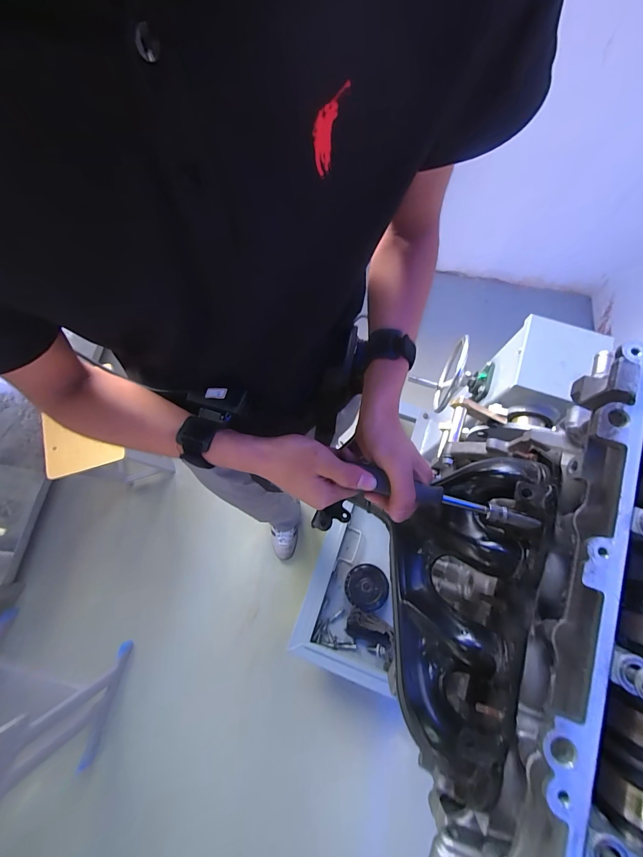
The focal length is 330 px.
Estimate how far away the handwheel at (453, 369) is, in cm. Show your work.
Endpoints: (468, 336), (434, 412)
Physical size ≈ 19.9 cm
Size in the image = sqrt((468 - 434)^2 + (412 - 336)^2) = 83 px
Distance from the camera = focal length * physical size / size in the image = 330 * 19.9 / 83 = 79.1 cm
